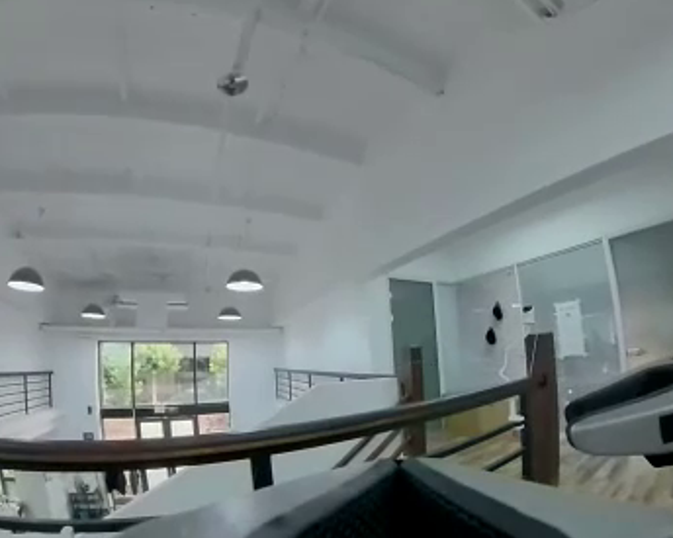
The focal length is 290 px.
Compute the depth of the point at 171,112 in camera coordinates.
310.6 cm from the camera.
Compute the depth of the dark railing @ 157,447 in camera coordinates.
67.2 cm from the camera.
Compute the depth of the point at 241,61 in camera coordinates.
192.4 cm from the camera.
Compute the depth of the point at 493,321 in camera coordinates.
411.3 cm from the camera.
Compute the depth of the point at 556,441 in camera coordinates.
138.4 cm from the camera.
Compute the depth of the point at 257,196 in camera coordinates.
491.0 cm from the camera.
